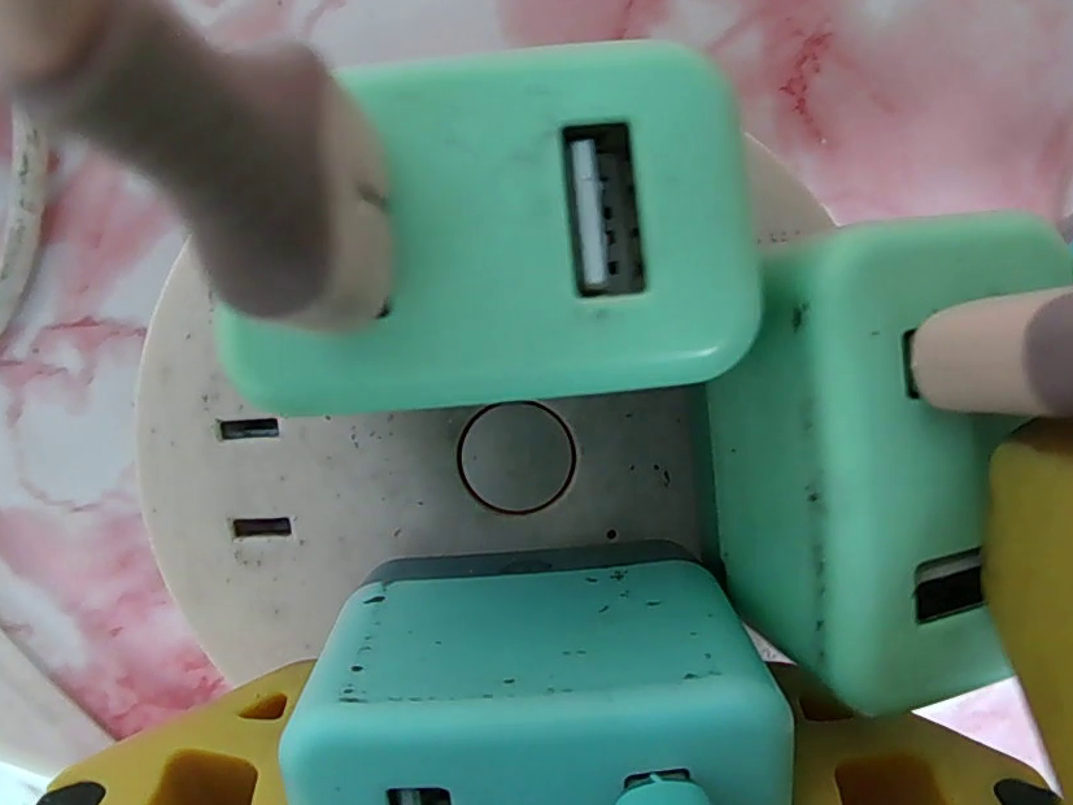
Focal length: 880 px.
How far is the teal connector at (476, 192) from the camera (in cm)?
6.2
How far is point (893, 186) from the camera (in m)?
0.134
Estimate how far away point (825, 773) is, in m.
0.066
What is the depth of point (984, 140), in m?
0.133
